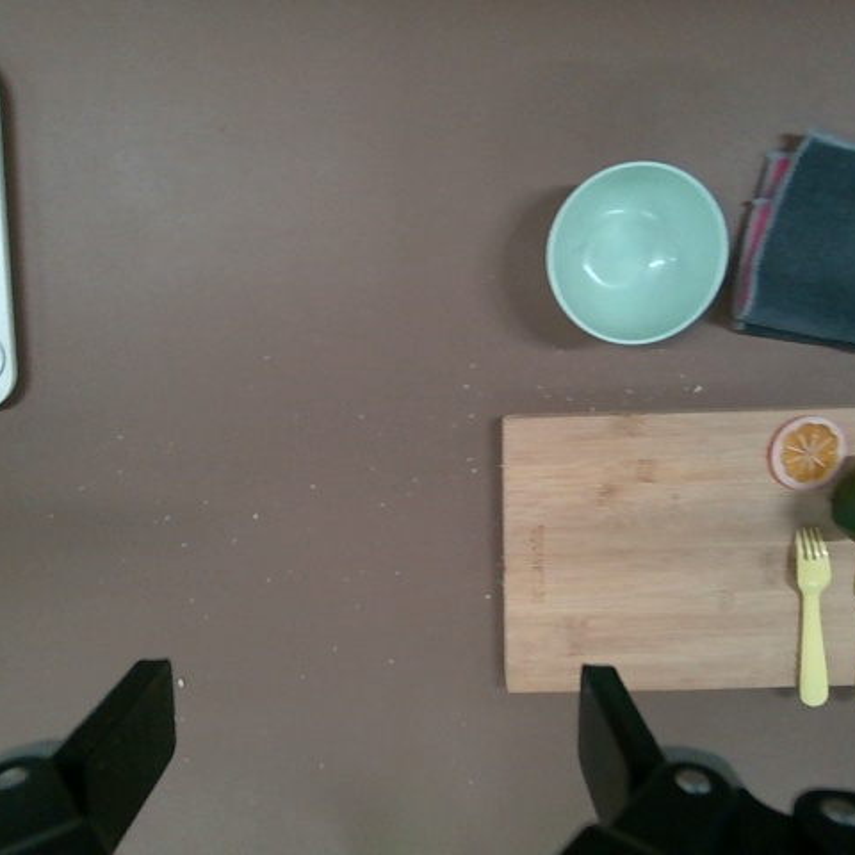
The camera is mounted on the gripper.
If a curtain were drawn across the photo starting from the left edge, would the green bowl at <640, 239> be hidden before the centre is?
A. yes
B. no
B
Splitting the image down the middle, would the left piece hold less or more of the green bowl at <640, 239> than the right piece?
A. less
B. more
A
